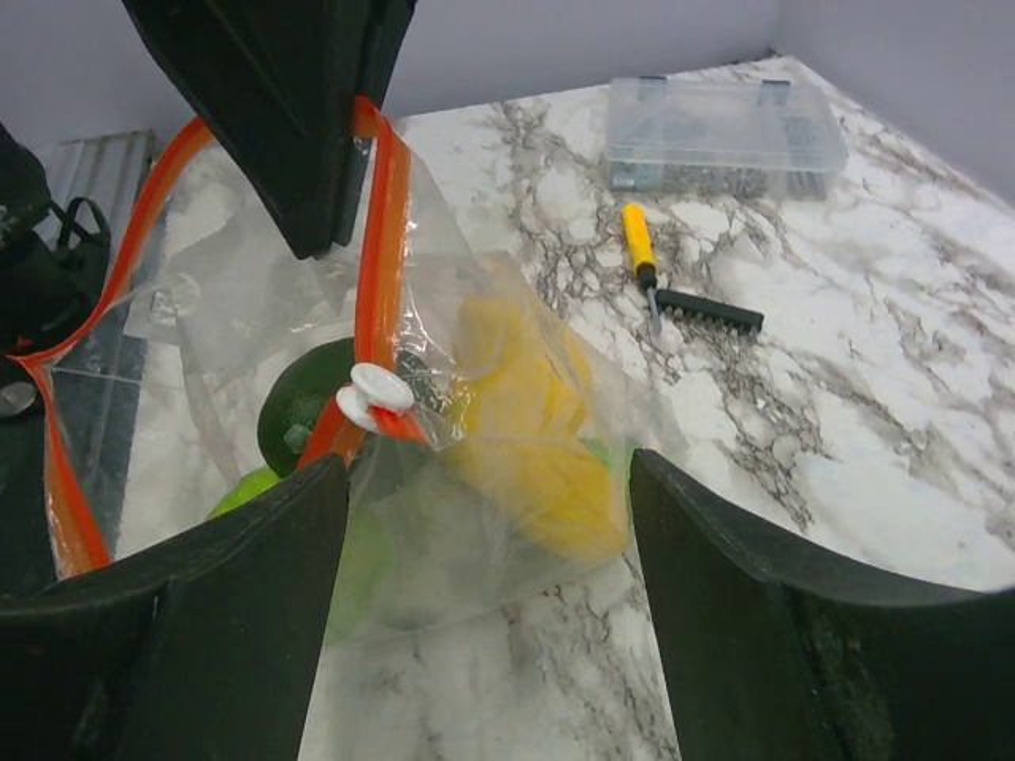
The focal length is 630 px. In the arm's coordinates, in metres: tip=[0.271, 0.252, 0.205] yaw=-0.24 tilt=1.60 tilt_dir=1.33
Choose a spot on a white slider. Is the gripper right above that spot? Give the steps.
White slider: at (373, 389)
Going straight down, the gripper lands at: (503, 696)
Gap right in the picture ≈ -0.024 m
Gap up in the picture ≈ 0.007 m
Picture right, in the arm's axes = (cos(yaw), sin(yaw)) = (cos(-0.24), sin(-0.24)) = (0.971, -0.238)
Picture up, in the arm's axes = (-sin(yaw), cos(yaw)) = (0.238, 0.971)
Move = gap right · picture right + gap up · picture up = -0.024 · (0.971, -0.238) + 0.007 · (0.238, 0.971) = (-0.022, 0.013) m
Goal = tip + move = (0.271, 0.252) + (-0.022, 0.013) = (0.249, 0.265) m
Length of the move = √((-0.022)² + 0.013²) = 0.026 m
Lined up (within 0.02 m)? 0.026 ≥ 0.02, so no
